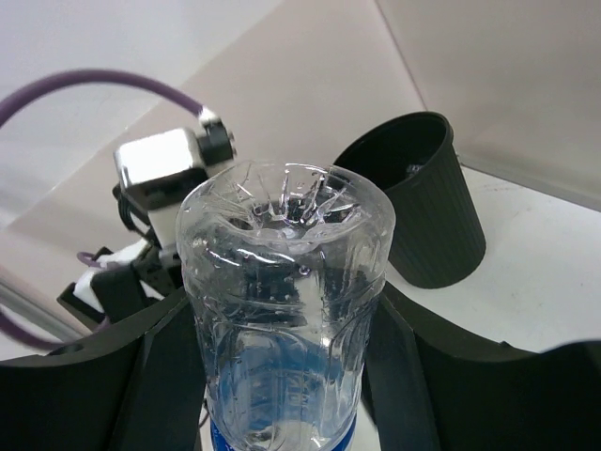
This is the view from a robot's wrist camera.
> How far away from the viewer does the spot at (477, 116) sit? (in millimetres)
Roughly 818 millimetres.
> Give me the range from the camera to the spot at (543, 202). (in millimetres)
Roughly 718 millimetres.
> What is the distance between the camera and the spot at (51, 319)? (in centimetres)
Roughly 81.6 centimetres.
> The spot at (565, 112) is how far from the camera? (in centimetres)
Roughly 60.4 centimetres.
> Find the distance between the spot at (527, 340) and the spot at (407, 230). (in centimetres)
Roughly 24.4 centimetres.
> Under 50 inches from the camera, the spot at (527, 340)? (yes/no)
Yes.
